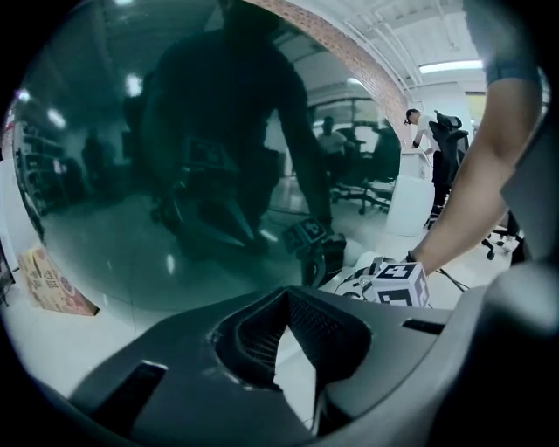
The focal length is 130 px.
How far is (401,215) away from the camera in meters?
0.800

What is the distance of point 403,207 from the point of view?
2.538ft

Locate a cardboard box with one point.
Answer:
(51,284)
